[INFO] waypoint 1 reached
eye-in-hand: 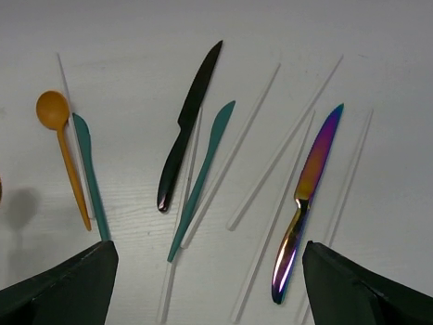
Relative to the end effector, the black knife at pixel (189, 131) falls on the left.
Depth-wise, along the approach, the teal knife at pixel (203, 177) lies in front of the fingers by 0.181 m.
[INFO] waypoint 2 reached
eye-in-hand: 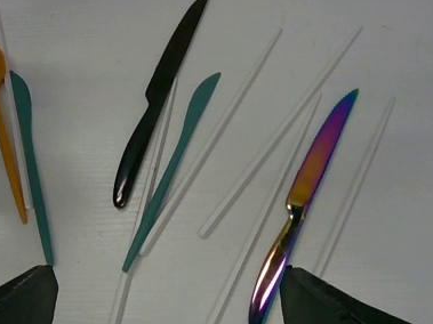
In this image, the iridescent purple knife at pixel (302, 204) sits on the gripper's right.
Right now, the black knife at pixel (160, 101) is 0.262 m from the gripper tips.
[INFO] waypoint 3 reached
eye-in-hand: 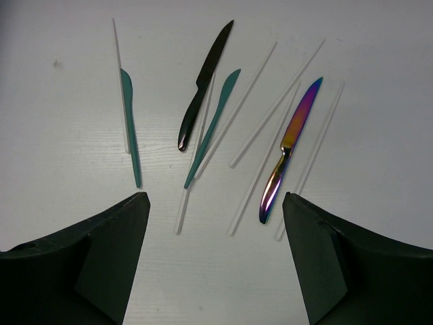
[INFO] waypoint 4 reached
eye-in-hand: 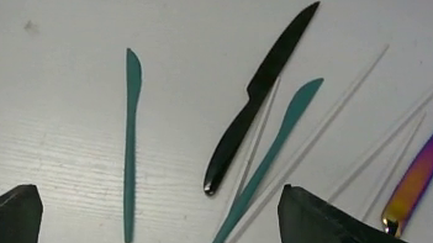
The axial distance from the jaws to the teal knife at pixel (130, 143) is 0.186 m.
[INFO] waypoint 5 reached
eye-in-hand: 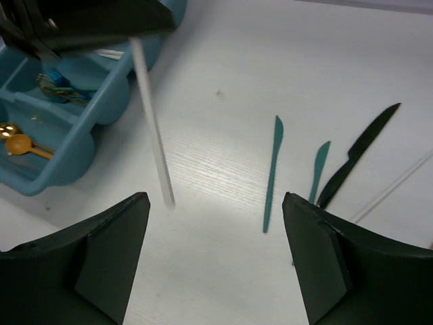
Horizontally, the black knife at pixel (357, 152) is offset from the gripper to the right.
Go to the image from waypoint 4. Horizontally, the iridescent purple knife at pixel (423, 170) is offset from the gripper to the right.
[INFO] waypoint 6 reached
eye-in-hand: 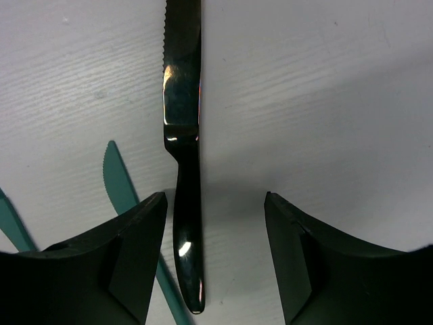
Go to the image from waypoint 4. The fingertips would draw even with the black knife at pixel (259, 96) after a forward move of 0.218 m.
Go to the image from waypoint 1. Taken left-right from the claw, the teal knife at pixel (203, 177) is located 0.005 m left.
